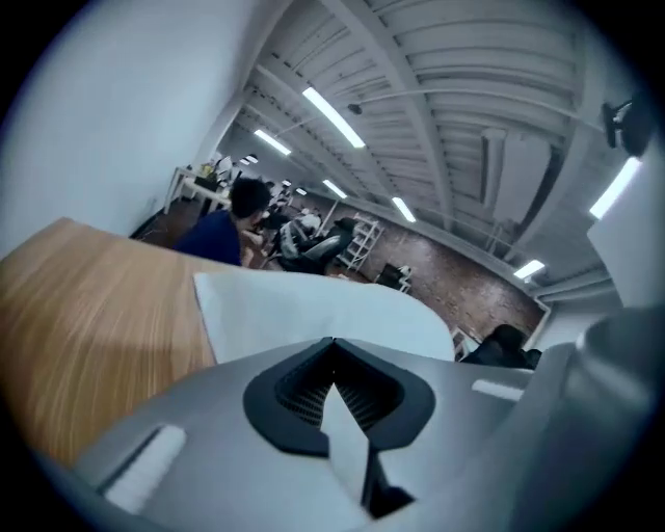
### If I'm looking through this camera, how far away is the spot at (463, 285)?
Looks like 361.3 centimetres.

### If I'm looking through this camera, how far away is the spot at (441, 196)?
Looks like 266.1 centimetres.

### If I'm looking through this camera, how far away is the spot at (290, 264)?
Looks like 160.3 centimetres.

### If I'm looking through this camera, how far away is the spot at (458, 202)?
Looks like 280.2 centimetres.

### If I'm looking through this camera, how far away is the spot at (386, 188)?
Looks like 407.0 centimetres.

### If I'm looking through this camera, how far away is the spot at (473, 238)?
Looks like 348.8 centimetres.

